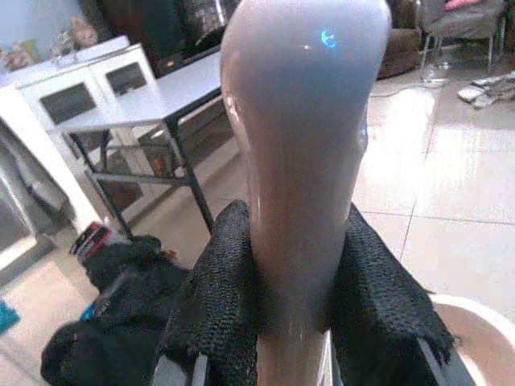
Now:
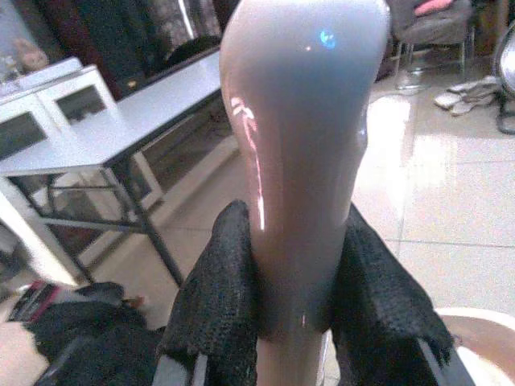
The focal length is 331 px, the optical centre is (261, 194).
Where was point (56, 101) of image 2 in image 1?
[105, 75]
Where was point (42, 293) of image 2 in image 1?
[96, 234]
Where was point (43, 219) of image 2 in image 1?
[95, 175]
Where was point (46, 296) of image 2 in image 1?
[99, 237]
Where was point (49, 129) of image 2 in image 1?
[99, 100]
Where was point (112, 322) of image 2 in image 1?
[154, 265]
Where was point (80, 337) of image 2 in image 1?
[128, 272]
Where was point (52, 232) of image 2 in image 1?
[101, 187]
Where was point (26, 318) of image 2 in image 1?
[83, 253]
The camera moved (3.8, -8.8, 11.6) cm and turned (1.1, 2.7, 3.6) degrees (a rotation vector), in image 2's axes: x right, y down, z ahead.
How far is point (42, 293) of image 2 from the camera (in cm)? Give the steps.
In image 1: (96, 234)
Lens distortion: small
Corrected for the turn = (96, 234) rotated by (-1.1, -2.7, -3.6) degrees = (79, 253)
Parallax in y = 253 − 293 = -40 px
Pixels from centre = 253 − 194 = 59 px
Depth = (focal length × move down − pixels from centre × move ahead) / parallax = (331 × (-8.8) − 59 × 11.6) / (-40) = (-2912.8 − 684.4) / (-40) = -3597.2 / (-40) = 89.9 cm
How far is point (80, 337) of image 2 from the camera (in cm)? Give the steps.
In image 1: (128, 272)
Lens distortion: small
Corrected for the turn = (128, 272) rotated by (-1.1, -2.7, -3.6) degrees = (114, 289)
Parallax in y = 289 − 337 = -48 px
Pixels from centre = 289 − 194 = 95 px
Depth = (focal length × move down − pixels from centre × move ahead) / parallax = (331 × (-8.8) − 95 × 11.6) / (-48) = (-2912.8 − 1102) / (-48) = -4014.8 / (-48) = 83.6 cm
